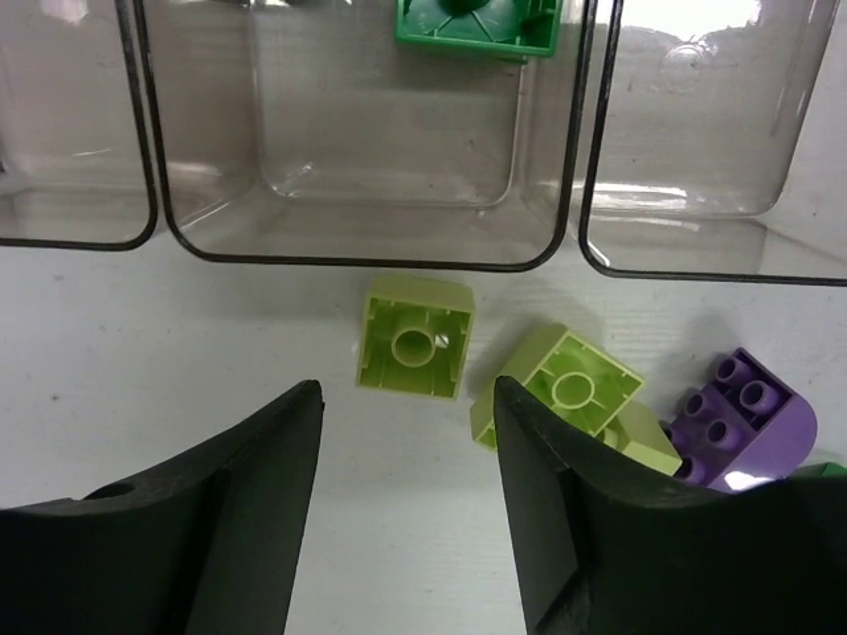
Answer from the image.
Mirror this picture across its horizontal midline: is the purple lego seen at (743, 433) now right or left of centre?
Right
To set a cup at the far right of the pair in the image, next to which object should it go, the purple lego seen at (743, 433) or the yellow-green lego seen at (418, 318)?
The purple lego
